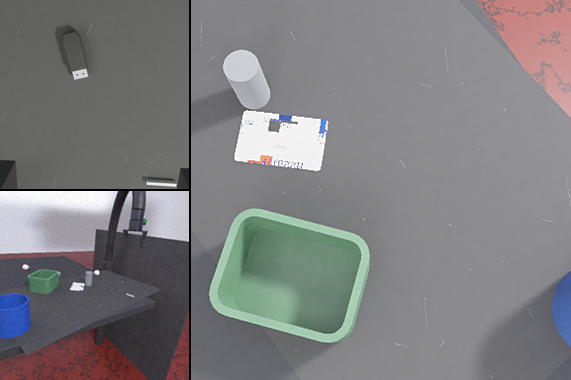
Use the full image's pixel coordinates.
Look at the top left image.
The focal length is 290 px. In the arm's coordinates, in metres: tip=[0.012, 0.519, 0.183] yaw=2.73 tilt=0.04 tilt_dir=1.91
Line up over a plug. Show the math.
Plug: pixel (75, 54)
Spot straight below the gripper: (97, 60)
Offset right in the image ≈ -0.022 m
Offset up in the image ≈ 0.007 m
Image right, in the arm's axes = (cos(yaw), sin(yaw)) = (cos(2.73), sin(2.73)) = (-0.916, 0.400)
Image up, in the arm's axes = (-sin(yaw), cos(yaw)) = (-0.400, -0.916)
Move = offset right × image right + offset up × image up = -0.022 × (-0.916, 0.400) + 0.007 × (-0.400, -0.916) = (0.017, -0.015) m
New position = tip + move = (0.012, 0.519) + (0.017, -0.015) = (0.029, 0.504) m
Distance to move = √(0.017² + (-0.015)²) = 0.023 m
Lined up to begin with (within 0.02 m)? 0.023 ≥ 0.02, so no
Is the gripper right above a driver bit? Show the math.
Driver bit: pixel (161, 182)
Spot straight below the gripper: (97, 60)
Offset right in the image ≈ 0.080 m
Offset up in the image ≈ -0.144 m
Image right, in the arm's axes = (cos(yaw), sin(yaw)) = (cos(2.73), sin(2.73)) = (-0.916, 0.400)
Image up, in the arm's axes = (-sin(yaw), cos(yaw)) = (-0.400, -0.916)
Move = offset right × image right + offset up × image up = 0.080 × (-0.916, 0.400) + (-0.144) × (-0.400, -0.916) = (-0.016, 0.164) m
New position = tip + move = (0.012, 0.519) + (-0.016, 0.164) = (-0.004, 0.683) m
Distance to move = √((-0.016)² + 0.164²) = 0.165 m
Lined up (within 0.02 m)? 0.165 ≥ 0.02, so no
